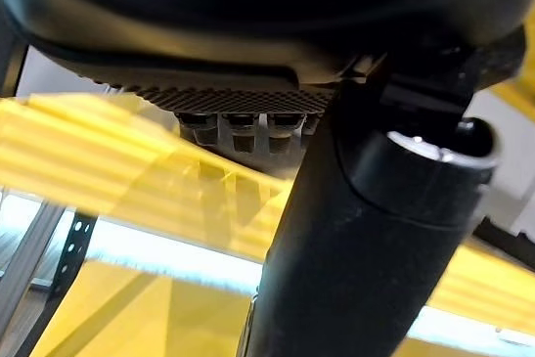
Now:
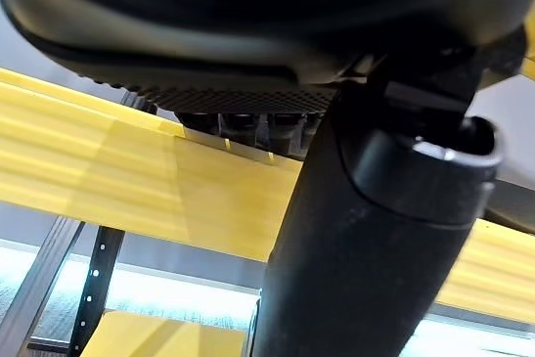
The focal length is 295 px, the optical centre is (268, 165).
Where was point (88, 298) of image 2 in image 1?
[71, 246]
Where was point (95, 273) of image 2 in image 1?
[78, 225]
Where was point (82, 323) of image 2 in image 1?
[63, 268]
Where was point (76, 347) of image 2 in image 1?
[57, 289]
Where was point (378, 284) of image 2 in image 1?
on the gripper
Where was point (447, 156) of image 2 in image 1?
on the gripper
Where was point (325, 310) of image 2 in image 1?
on the gripper
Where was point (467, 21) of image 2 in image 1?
on the gripper
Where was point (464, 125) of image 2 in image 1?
on the gripper
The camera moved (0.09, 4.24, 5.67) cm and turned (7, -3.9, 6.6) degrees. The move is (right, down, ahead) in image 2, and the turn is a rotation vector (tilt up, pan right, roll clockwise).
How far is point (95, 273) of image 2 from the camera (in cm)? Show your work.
Same point in image 1: (78, 225)
Lens distortion: small
Without the rotation = (78, 225) rotated by (-7, 3.9, -6.6) degrees = (109, 281)
Disparity in x = 109 - 95 = 14 px
Pixels from centre = 109 - 268 = -159 px
Depth = (focal length * move right - pixels from centre * move ahead) / disparity = (295 * 0.09 - (-159) * 5.67) / 14 = (26.55 - (-901.53)) / 14 = 928.08 / 14 = 66.3 cm
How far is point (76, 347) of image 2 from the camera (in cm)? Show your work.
Same point in image 1: (57, 289)
Lens distortion: small
Without the rotation = (57, 289) rotated by (-7, 3.9, -6.6) degrees = (91, 351)
Disparity in x = 91 - 76 = 15 px
Pixels from centre = 91 - 268 = -177 px
Depth = (focal length * move right - pixels from centre * move ahead) / disparity = (295 * 0.09 - (-177) * 5.67) / 15 = (26.55 - (-1003.59)) / 15 = 1030.14 / 15 = 68.7 cm
